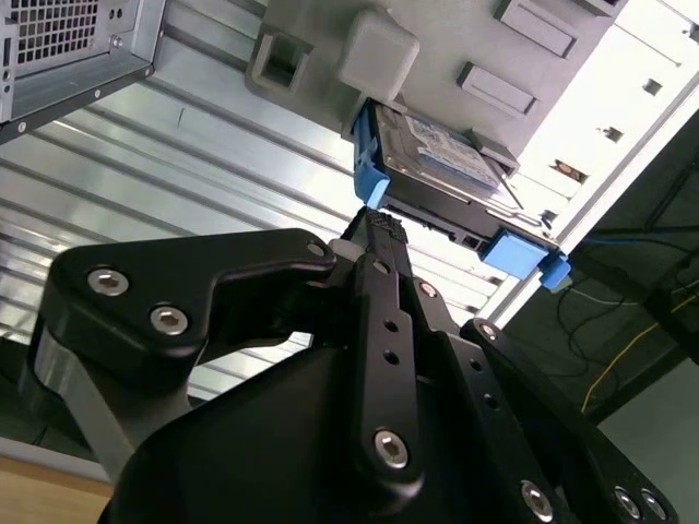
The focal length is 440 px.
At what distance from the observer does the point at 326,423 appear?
7.3cm

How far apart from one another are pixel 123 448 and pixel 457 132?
0.321 meters

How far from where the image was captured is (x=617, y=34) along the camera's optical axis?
30.4cm

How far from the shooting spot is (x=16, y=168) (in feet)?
1.198

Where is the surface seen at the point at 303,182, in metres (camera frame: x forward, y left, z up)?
(0.370, 0.038, 0.066)

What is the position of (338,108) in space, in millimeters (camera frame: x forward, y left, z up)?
(328, 7, 115)

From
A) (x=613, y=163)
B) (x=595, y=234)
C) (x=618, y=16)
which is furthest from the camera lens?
(x=595, y=234)

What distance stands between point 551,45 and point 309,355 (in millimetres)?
303

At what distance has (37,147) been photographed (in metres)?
0.355

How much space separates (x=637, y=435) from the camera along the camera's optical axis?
1648 millimetres

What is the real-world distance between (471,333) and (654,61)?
12.70 inches

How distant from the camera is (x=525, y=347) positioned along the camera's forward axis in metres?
1.580

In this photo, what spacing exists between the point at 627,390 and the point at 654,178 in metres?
0.923

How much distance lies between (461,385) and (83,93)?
0.250 meters

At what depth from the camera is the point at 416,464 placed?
2.49 inches

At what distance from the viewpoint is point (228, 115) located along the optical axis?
0.339 meters

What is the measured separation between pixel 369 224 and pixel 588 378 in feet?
5.981

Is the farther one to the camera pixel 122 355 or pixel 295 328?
pixel 295 328

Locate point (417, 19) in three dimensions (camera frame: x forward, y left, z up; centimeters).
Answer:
(29.3, -4.8, 16.4)

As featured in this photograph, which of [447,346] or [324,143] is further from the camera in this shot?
[324,143]

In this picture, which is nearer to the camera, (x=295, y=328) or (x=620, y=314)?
(x=295, y=328)

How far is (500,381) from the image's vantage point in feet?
0.344

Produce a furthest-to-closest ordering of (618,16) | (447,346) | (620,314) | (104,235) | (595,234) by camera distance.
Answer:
(620,314), (595,234), (104,235), (618,16), (447,346)
